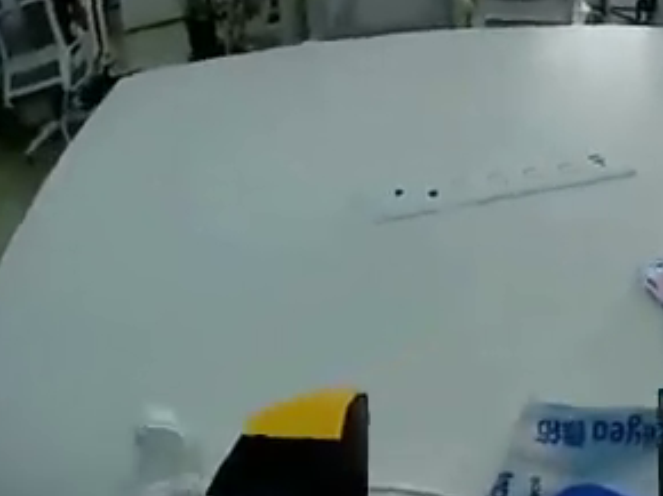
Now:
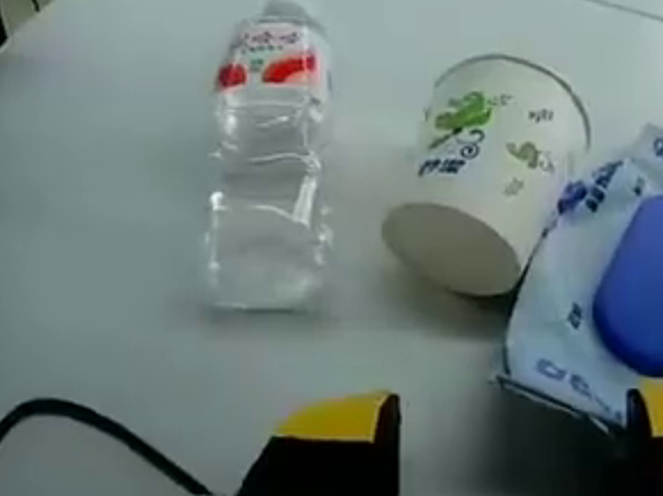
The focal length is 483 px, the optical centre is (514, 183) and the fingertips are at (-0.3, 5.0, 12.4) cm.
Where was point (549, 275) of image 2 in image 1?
out of view
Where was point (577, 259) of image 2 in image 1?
out of view
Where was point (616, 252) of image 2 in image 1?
out of view
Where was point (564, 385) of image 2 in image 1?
out of view
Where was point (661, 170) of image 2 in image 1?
[553, 456]
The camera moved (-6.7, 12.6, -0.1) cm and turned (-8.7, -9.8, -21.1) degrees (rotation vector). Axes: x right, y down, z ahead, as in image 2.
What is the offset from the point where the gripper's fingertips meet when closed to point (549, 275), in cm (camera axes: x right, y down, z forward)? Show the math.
In image 1: out of view, so can't triangulate
Estimated depth: about 17.1 cm
Right of the camera = (x - centre x) * depth / focal length = (549 - 514) * 17.1 / 483 = 1.2 cm
Down from the camera = (y - centre y) * depth / focal length = (275 - 183) * 17.1 / 483 = 3.3 cm
From the fingertips = (right, down, depth) - fingertips = (1.2, 3.3, 17.1) - (-0.3, 5.0, 12.4) = (1.5, -1.7, 4.7) cm
Between the fingers? no
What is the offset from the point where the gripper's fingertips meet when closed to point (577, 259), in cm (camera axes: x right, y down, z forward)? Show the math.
In image 1: out of view, so can't triangulate
Estimated depth: about 18.7 cm
Right of the camera = (x - centre x) * depth / focal length = (577 - 514) * 18.7 / 483 = 2.4 cm
Down from the camera = (y - centre y) * depth / focal length = (259 - 183) * 18.7 / 483 = 2.9 cm
From the fingertips = (right, down, depth) - fingertips = (2.4, 2.9, 18.7) - (-0.3, 5.0, 12.4) = (2.7, -2.1, 6.3) cm
Between the fingers? no
